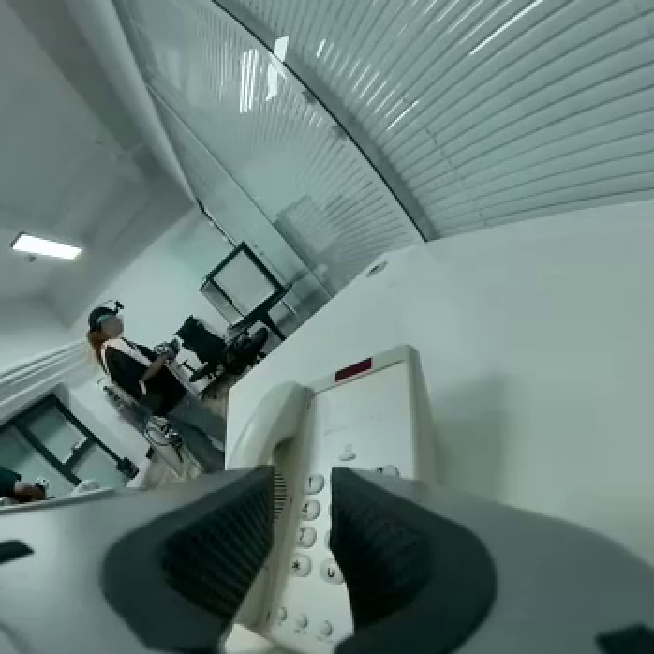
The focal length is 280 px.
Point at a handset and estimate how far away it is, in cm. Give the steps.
Position in the image: (278, 415)
Edge pixels: (249, 417), (289, 439)
Size in the image = sqrt((289 - 249)^2 + (439 - 417)^2) = 46 px
True size ≈ 3.9 cm
Distance from the camera = focal length * true size / size in the image = 280 * 3.9 / 46 = 23.7 cm
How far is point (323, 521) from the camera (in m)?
0.163
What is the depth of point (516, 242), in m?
0.338
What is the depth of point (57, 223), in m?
3.149
